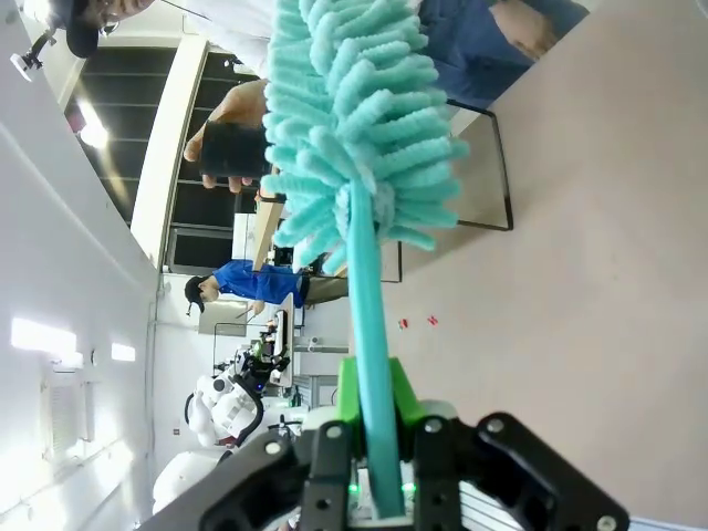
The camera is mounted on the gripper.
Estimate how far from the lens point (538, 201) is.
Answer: Roughly 19.7 inches
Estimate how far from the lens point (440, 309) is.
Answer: Roughly 29.2 inches
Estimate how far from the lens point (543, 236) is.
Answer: Roughly 19.2 inches
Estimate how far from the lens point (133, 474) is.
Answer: Roughly 159.1 inches
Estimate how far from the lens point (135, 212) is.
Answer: Roughly 210.7 inches
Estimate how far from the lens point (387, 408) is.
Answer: Roughly 4.5 inches
